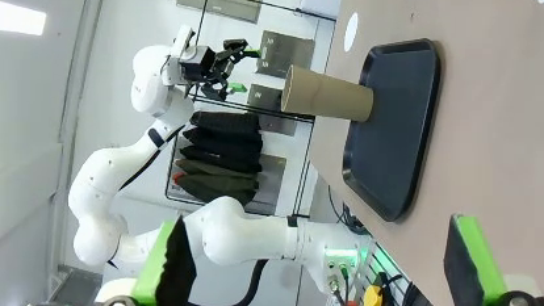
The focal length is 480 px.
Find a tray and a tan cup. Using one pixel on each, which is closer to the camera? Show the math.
Tray: at (397, 121), depth: about 72.3 cm
Tan cup: at (327, 93), depth: about 83.8 cm
Compare the depths: 72.3 < 83.8
Closer to the camera: tray
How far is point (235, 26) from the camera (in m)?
4.485
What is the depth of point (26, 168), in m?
3.243
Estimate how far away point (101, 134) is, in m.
4.353
